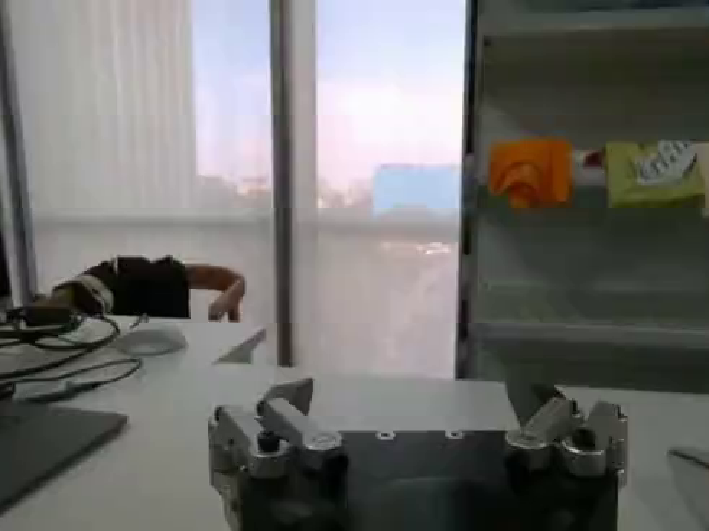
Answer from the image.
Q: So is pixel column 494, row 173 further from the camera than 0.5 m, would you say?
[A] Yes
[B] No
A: A
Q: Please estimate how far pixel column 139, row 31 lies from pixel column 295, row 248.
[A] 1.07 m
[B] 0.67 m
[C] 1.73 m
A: A
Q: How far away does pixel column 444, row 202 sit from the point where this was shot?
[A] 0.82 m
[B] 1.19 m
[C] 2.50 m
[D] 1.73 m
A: D
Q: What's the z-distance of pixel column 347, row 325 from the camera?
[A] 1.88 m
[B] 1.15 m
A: A
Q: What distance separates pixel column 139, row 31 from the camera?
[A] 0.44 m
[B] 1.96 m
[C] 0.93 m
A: B
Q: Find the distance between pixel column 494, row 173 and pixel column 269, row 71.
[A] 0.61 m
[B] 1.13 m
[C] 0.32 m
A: B
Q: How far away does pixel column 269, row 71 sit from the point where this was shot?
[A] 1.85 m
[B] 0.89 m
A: A
